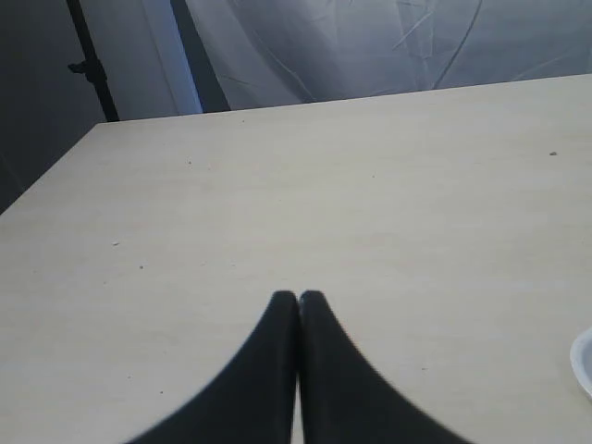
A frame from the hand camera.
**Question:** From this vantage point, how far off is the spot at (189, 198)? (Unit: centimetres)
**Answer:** ~49.4 cm.

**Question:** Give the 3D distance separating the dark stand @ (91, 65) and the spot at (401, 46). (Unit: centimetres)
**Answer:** ~51.3 cm.

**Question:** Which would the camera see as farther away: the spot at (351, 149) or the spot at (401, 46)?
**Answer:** The spot at (401, 46).

